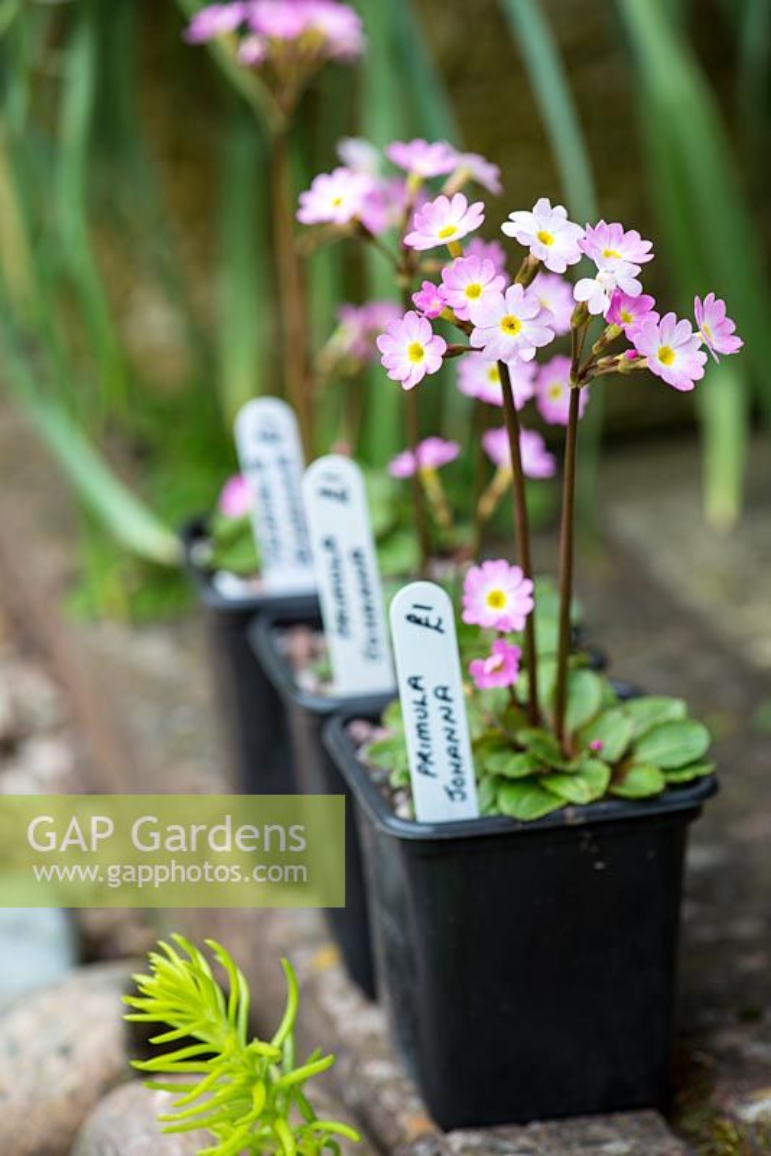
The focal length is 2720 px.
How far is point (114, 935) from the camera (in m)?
0.98
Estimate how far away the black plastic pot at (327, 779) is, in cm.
79.7
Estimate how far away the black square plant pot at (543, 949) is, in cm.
70.7
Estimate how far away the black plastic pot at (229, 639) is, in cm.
89.3
